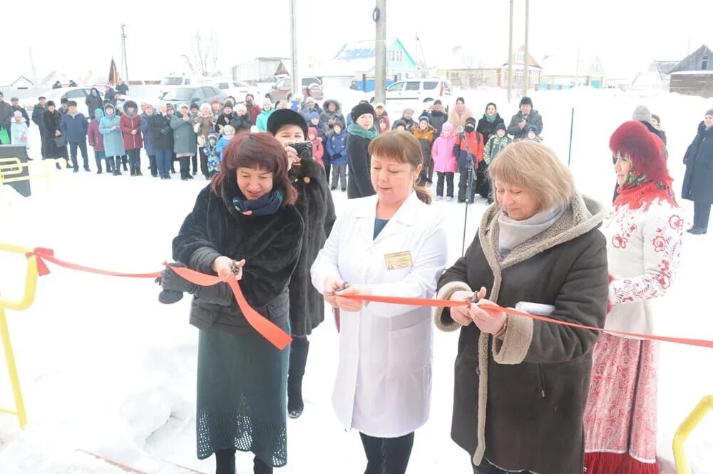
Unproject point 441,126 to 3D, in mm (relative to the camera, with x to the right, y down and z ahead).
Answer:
(1962, -2545, 12656)

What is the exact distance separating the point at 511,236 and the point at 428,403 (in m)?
0.95

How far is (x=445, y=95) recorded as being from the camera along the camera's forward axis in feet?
92.8

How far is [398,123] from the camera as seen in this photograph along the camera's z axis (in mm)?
11414

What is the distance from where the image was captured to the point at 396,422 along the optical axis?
8.10ft

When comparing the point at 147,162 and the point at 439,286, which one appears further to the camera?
the point at 147,162

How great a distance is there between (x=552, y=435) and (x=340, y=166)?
10563mm

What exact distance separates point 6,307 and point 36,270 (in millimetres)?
258

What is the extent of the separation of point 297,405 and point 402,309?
172cm

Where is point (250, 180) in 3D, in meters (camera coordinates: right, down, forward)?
(-0.48, -0.26, 2.51)

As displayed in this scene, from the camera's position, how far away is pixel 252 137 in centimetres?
254

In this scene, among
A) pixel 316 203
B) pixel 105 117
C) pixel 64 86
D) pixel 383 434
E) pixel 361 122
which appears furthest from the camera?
pixel 64 86

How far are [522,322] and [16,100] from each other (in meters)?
20.2

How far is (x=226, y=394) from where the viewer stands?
267 cm

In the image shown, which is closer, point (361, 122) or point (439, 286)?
point (439, 286)

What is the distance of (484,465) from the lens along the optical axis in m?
2.23

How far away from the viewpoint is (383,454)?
264 cm

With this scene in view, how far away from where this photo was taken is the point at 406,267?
243cm

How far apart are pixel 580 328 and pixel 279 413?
1.50 meters

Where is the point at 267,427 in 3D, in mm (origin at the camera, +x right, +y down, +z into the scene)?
(-437, 929, 2682)

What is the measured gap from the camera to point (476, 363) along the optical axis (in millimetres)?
2207

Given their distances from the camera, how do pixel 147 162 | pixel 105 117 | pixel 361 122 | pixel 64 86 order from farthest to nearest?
pixel 64 86
pixel 147 162
pixel 105 117
pixel 361 122

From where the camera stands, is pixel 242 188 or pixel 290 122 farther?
pixel 290 122
